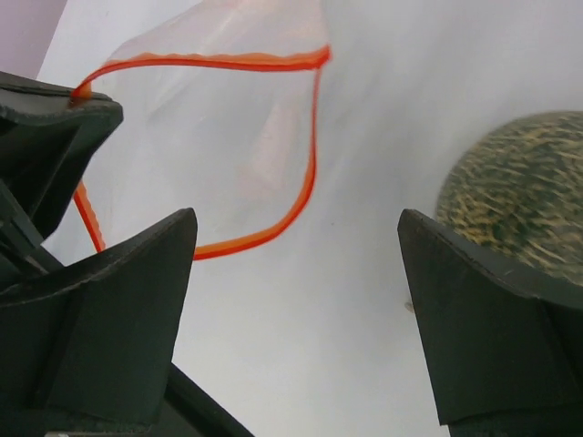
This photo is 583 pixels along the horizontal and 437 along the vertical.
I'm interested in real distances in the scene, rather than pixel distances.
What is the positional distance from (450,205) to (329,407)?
0.203 m

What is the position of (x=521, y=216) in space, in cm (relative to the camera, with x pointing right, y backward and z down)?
(9.5, -14.8, -0.2)

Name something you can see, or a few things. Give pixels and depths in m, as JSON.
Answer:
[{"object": "zip-top bag", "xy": [227, 118], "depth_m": 0.405}, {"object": "grey-green ball", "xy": [524, 187], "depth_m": 0.149}]

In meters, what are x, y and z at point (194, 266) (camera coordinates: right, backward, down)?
(-0.108, -0.380, 0.049)

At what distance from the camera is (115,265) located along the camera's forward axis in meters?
0.088

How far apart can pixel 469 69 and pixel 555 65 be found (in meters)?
0.060

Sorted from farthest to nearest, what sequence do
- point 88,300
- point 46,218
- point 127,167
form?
point 127,167 → point 46,218 → point 88,300

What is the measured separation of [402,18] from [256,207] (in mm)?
230

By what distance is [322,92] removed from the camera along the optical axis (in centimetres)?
35.8

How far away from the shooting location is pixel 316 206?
33.4 cm

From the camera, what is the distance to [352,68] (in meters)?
0.349

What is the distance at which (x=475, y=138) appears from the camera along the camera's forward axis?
28.6 cm

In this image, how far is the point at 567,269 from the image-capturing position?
0.141 meters

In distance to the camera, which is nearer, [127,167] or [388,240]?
[388,240]

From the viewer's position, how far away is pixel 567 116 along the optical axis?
157 millimetres

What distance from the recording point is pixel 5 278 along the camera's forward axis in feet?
0.405

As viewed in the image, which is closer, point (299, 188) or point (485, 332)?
point (485, 332)

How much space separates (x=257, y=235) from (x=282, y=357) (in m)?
0.117
